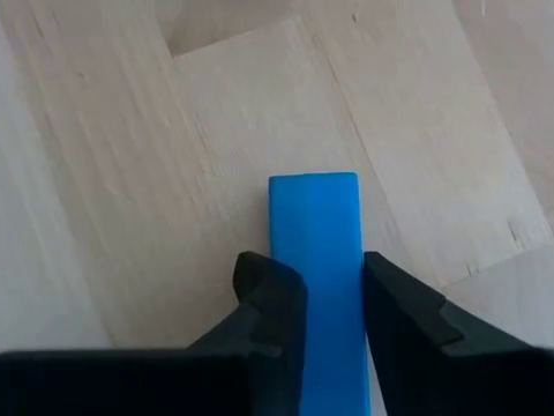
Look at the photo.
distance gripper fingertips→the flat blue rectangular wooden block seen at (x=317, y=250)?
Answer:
1.8 cm
